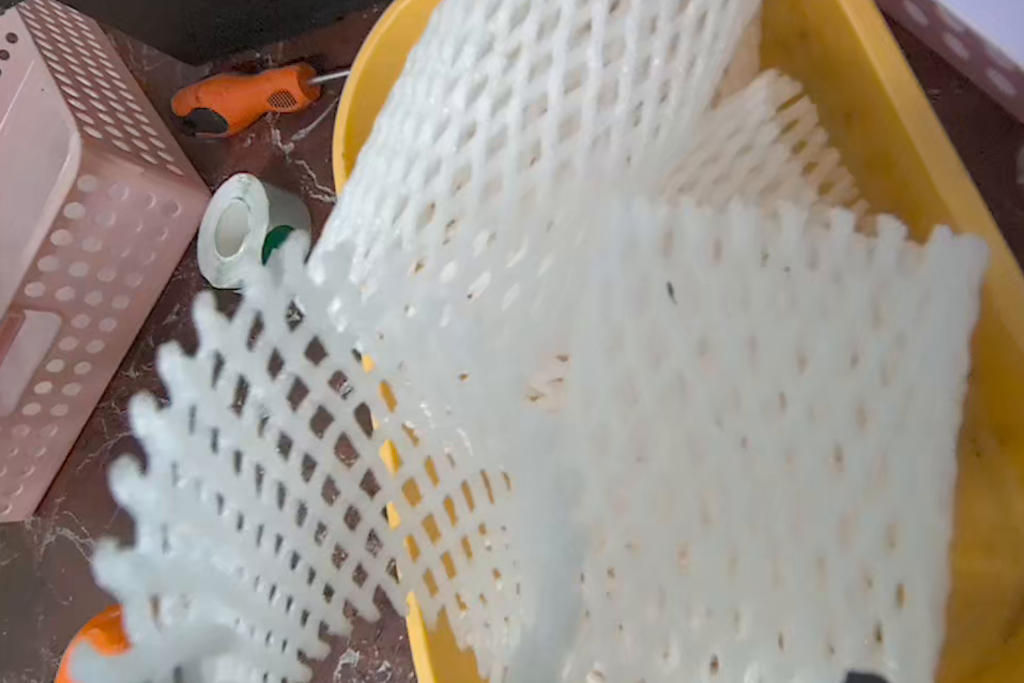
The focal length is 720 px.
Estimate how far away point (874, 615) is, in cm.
12.5
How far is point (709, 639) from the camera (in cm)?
13.6
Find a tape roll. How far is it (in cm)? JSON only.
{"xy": [254, 217], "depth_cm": 34.5}
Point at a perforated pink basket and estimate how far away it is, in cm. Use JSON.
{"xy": [11, 217], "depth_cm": 56.0}
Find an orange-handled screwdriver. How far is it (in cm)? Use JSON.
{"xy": [225, 102], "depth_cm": 38.3}
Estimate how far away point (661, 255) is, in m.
0.140
